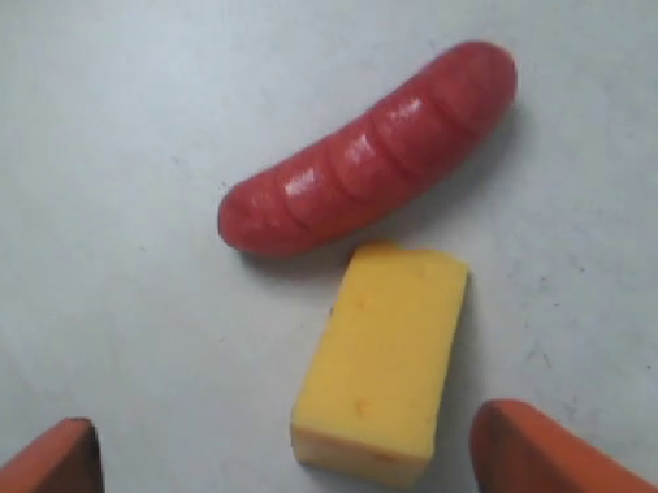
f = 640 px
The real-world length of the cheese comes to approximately 6 cm.
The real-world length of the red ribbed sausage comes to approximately 9 cm.
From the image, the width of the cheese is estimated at 3 cm.
